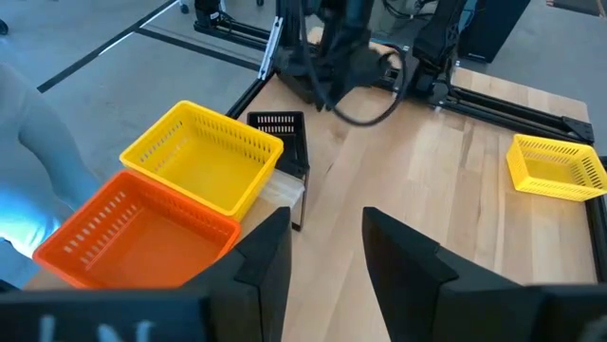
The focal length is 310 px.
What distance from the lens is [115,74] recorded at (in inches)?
77.25

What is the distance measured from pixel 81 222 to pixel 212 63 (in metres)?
1.99

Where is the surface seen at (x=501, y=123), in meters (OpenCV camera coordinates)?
(0.472, -0.109, 0.717)

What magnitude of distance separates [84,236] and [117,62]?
2169 mm

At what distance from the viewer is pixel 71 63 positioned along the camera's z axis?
2.01 meters

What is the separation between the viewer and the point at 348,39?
16.08 inches

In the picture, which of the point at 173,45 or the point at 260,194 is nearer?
the point at 260,194

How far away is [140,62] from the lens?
2059mm

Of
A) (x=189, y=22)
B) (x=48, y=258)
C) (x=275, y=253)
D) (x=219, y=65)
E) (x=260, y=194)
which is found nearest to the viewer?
(x=275, y=253)

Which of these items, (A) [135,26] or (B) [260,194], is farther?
(A) [135,26]

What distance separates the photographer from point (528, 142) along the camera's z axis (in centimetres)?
62.5

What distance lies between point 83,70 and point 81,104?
347 mm

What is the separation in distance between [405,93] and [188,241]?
2.003 feet

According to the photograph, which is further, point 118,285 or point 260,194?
point 260,194

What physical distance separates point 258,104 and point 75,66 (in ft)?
6.51

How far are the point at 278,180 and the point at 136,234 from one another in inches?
7.22

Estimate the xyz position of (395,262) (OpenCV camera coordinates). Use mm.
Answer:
(25, 26, 82)

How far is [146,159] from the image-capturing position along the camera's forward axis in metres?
0.36

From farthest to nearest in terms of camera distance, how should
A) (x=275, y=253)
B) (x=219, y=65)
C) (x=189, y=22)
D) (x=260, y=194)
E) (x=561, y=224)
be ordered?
1. (x=189, y=22)
2. (x=219, y=65)
3. (x=561, y=224)
4. (x=260, y=194)
5. (x=275, y=253)

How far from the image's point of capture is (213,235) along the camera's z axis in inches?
13.29

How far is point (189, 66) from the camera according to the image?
205.9 cm

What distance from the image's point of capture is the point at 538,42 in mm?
2558

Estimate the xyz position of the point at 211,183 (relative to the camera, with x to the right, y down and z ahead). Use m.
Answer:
(-0.120, 0.020, 0.397)
